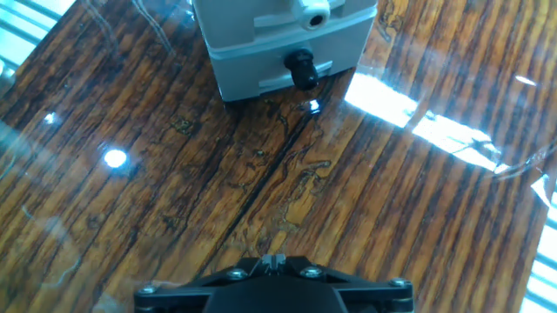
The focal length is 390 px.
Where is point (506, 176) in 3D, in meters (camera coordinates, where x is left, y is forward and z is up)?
(-0.239, 0.420, -0.025)

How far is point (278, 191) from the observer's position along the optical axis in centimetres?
41.1

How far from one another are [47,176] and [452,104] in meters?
0.446

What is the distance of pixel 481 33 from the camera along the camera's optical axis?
48.0 centimetres

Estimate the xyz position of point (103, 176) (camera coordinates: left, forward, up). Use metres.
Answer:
(0.186, 0.413, -0.025)

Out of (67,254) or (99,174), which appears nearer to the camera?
(67,254)

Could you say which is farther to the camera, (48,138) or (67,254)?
(48,138)

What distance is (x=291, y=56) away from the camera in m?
0.375

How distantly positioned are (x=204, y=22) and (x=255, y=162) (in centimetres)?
15.8

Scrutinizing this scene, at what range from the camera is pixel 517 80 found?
459mm

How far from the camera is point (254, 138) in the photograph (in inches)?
16.95

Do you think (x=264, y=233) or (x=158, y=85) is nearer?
(x=264, y=233)

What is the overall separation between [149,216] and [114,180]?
0.055 metres

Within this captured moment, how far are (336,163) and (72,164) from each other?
28.0 centimetres

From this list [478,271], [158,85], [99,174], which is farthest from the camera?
[158,85]

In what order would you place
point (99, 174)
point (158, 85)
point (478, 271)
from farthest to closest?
point (158, 85), point (99, 174), point (478, 271)

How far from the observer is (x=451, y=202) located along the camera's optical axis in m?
0.409

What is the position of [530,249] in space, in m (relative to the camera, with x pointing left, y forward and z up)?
(-0.249, 0.395, -0.096)

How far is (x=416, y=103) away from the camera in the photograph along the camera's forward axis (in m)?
0.447

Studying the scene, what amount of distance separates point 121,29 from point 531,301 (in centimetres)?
53.0

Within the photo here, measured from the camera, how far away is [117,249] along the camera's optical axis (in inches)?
15.31

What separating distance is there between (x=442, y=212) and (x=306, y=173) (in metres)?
0.145

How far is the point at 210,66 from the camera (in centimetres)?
46.0
